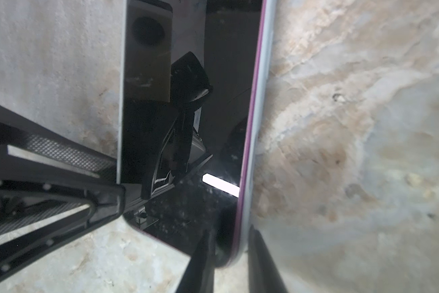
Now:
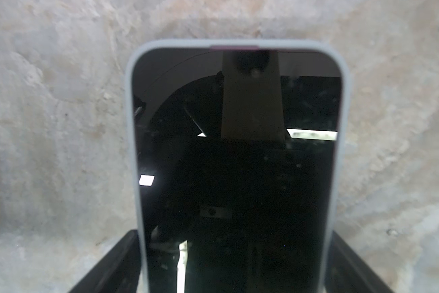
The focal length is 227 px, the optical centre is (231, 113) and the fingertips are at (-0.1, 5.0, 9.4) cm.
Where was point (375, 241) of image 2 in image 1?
[321, 107]
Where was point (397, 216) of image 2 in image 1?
[344, 79]
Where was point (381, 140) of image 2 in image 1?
out of view
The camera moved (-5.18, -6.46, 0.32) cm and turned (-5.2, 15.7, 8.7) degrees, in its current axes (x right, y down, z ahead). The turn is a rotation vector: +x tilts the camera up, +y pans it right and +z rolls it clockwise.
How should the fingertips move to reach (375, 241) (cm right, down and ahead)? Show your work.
Same point in image 1: (321, 107)
Lens distortion: small
Corrected for the turn = (321, 107) rotated by (5.2, -15.7, -8.7) degrees = (252, 79)
Shift in y = 79 - 241 = -162 px
Pixels from centre = 79 - 113 = -34 px
Depth = (focal length * move down - pixels from centre * move ahead) / shift = (227 * (-6.46) - (-34) * 0.32) / (-162) = (-1466.42 - (-10.88)) / (-162) = -1455.54 / (-162) = 9.0 cm
Right of the camera ≈ 5.8 cm
Down from the camera ≈ 4.8 cm
Offset = (right, down, depth) - fingertips = (5.8, 4.8, 9.0) - (-0.1, 5.0, 9.4) = (5.9, -0.2, -0.4) cm
Between the fingers? no
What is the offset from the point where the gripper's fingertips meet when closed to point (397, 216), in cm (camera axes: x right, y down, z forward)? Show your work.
Same point in image 1: (344, 79)
Lens distortion: small
Corrected for the turn = (344, 79) rotated by (5.2, -15.7, -8.7) degrees = (268, 50)
Shift in y = 50 - 216 = -166 px
Pixels from centre = 50 - 113 = -63 px
Depth = (focal length * move down - pixels from centre * move ahead) / shift = (227 * (-6.46) - (-63) * 0.32) / (-166) = (-1466.42 - (-20.16)) / (-166) = -1446.26 / (-166) = 8.7 cm
Right of the camera ≈ 6.5 cm
Down from the camera ≈ 3.7 cm
Offset = (right, down, depth) - fingertips = (6.5, 3.7, 8.7) - (-0.1, 5.0, 9.4) = (6.6, -1.3, -0.7) cm
Between the fingers? no
